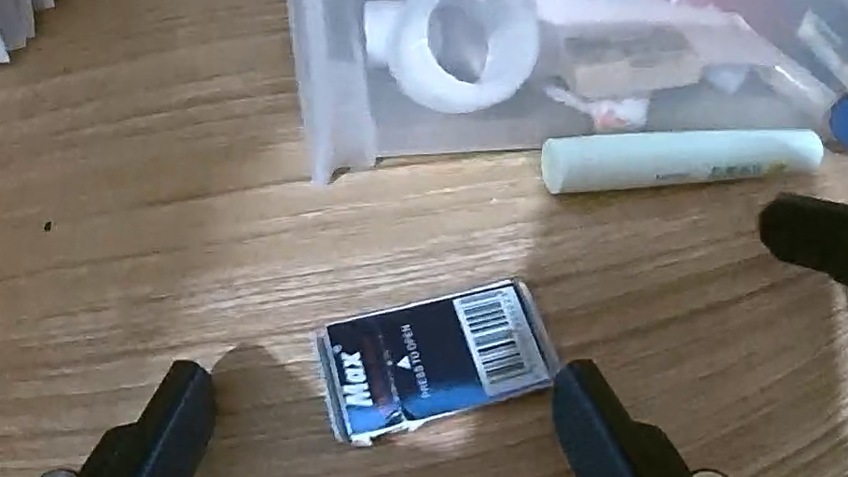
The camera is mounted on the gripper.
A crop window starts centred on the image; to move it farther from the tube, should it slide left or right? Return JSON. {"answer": "left"}
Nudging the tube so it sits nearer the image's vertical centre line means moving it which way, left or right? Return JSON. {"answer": "left"}
